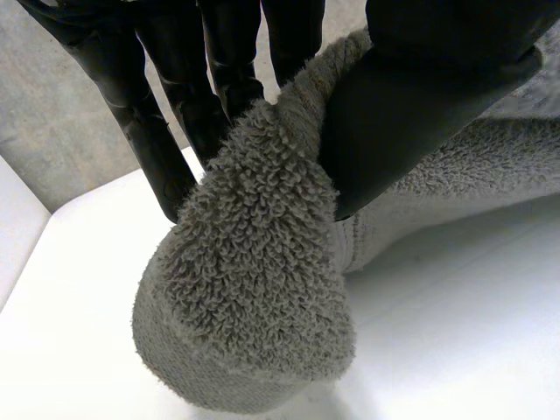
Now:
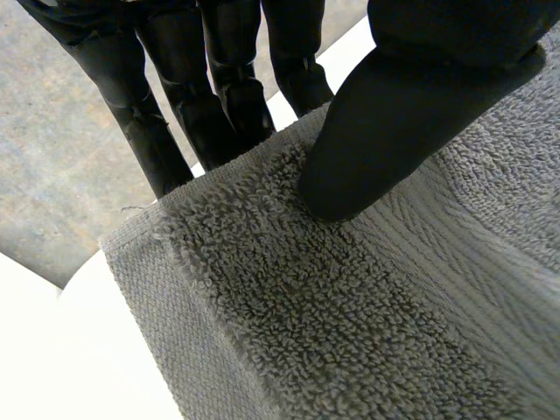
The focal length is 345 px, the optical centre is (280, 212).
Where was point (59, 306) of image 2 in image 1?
[47, 226]
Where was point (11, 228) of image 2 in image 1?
[24, 148]
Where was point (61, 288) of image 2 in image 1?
[51, 212]
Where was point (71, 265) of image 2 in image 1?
[65, 195]
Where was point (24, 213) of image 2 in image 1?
[40, 138]
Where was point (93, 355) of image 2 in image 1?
[81, 265]
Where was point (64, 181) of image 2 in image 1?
[83, 122]
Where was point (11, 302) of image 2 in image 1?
[11, 209]
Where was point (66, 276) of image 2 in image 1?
[57, 203]
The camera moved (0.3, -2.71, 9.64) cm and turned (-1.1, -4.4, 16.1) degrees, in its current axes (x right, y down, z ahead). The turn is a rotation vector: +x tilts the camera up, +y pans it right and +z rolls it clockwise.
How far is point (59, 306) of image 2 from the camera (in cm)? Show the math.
Match in image 1: (47, 226)
Lens distortion: small
With the camera's turn undone = (47, 226) rotated by (1.1, 4.4, -16.1) degrees = (95, 276)
Shift in x = 95 − 59 = 36 px
Pixels from centre = 95 − 280 = -185 px
Depth = (focal length × move right − pixels from centre × move ahead) ÷ shift = (345 × 0.3 − (-185) × 9.64) ÷ 36 = (103.5 − (-1783.4)) ÷ 36 = 1886.9 ÷ 36 = 52.4 cm
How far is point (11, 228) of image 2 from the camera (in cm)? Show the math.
Match in image 1: (24, 148)
Lens distortion: small
With the camera's turn undone = (24, 148) rotated by (1.1, 4.4, -16.1) degrees = (54, 211)
Shift in x = 54 − 11 = 43 px
Pixels from centre = 54 − 280 = -226 px
Depth = (focal length × move right − pixels from centre × move ahead) ÷ shift = (345 × 0.3 − (-226) × 9.64) ÷ 43 = (103.5 − (-2178.64)) ÷ 43 = 2282.14 ÷ 43 = 53.1 cm
